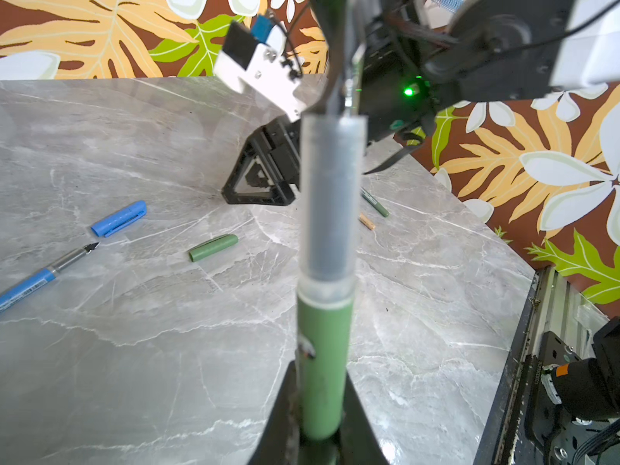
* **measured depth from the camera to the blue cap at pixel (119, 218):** 0.291 metres.
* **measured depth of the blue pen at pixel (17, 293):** 0.225 metres.
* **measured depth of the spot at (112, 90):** 0.414 metres.
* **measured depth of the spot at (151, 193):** 0.335 metres.
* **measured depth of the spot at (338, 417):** 0.064 metres.
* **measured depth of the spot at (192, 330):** 0.263 metres.
